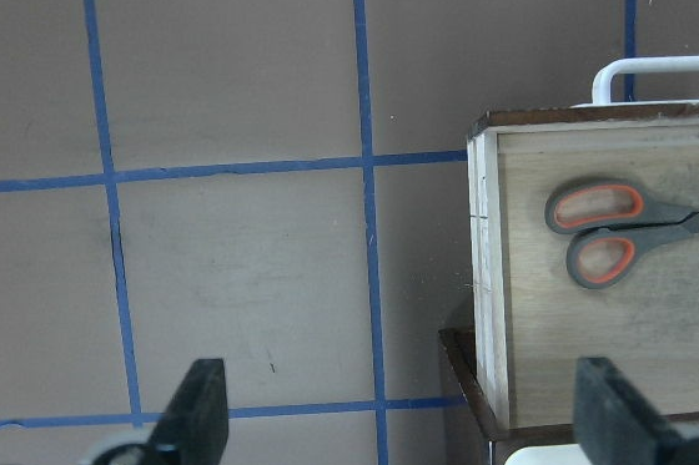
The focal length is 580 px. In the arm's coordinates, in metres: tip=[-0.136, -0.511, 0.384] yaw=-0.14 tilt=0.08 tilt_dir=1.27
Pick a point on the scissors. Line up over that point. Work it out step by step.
Scissors: pixel (618, 222)
Going straight down, the gripper lands at: (375, 210)
Gap right in the picture ~ 0.172 m
Gap up in the picture ~ 0.001 m
Picture right, in the arm's axes = (cos(yaw), sin(yaw)) = (cos(-0.14), sin(-0.14)) = (0.990, -0.140)
Picture up, in the arm's axes = (-sin(yaw), cos(yaw)) = (0.140, 0.990)
Move = gap right * picture right + gap up * picture up = 0.172 * (0.990, -0.140) + 0.001 * (0.140, 0.990) = (0.170, -0.023) m
Goal = tip + move = (-0.136, -0.511) + (0.170, -0.023) = (0.034, -0.534) m
Length of the move = sqrt(0.170**2 + (-0.023)**2) = 0.172 m
Lined up before the move (within 0.02 m)? 0.172 >= 0.02, so no
